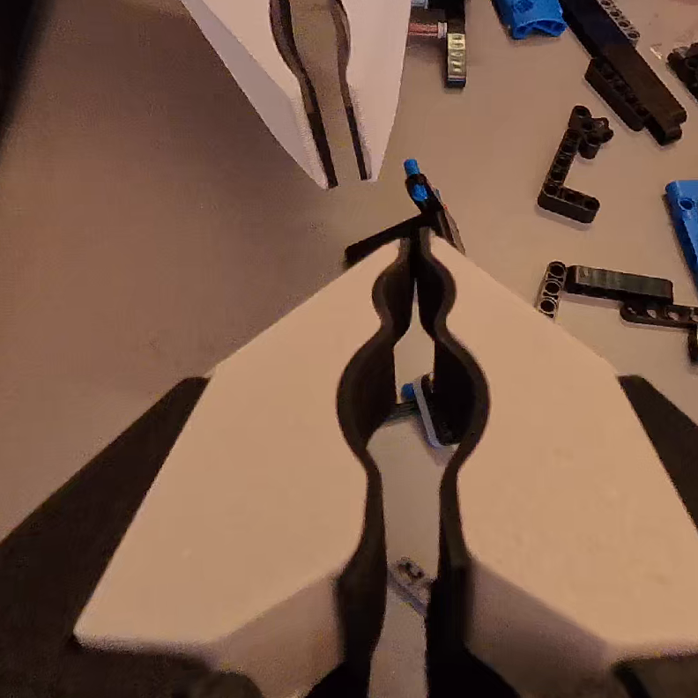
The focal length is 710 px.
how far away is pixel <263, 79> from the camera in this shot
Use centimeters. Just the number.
17.3
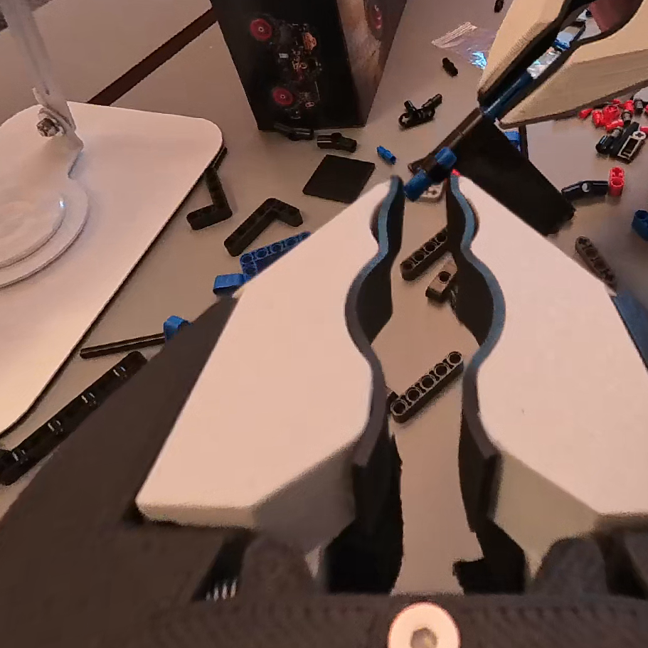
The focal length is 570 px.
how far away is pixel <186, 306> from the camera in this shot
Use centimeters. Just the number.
30.8
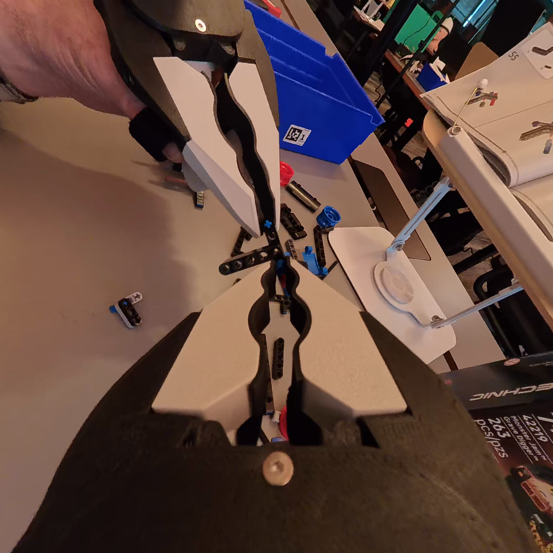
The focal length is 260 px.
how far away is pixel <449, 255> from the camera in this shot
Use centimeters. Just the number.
218.6
